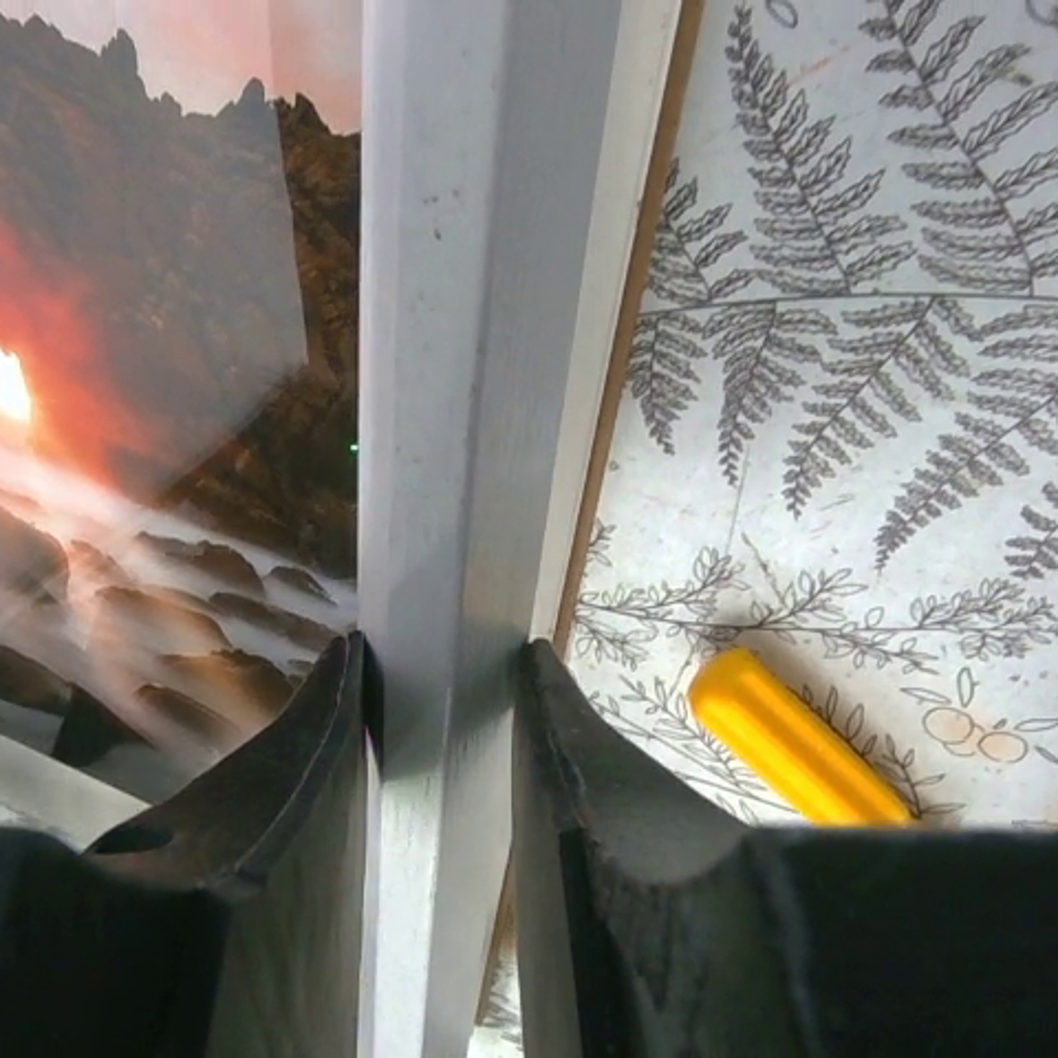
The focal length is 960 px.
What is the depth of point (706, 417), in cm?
17.1
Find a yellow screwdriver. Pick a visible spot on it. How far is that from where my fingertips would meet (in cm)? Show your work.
Where the fingertips would meet: pixel (442, 657), depth: about 14.9 cm
Yellow screwdriver: pixel (746, 706), depth: about 18.6 cm
Ahead = object depth - fingertip depth = 18.6 - 14.9 = 3.7 cm
Right of the fingertips: about 5.9 cm
Down from the fingertips: about 1.4 cm
Straight-line distance = sqrt(ahead^2 + right^2 + down^2) = sqrt(3.7^2 + 5.9^2 + 1.4^2) = 7.1 cm
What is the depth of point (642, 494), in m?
0.185
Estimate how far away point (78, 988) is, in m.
0.041
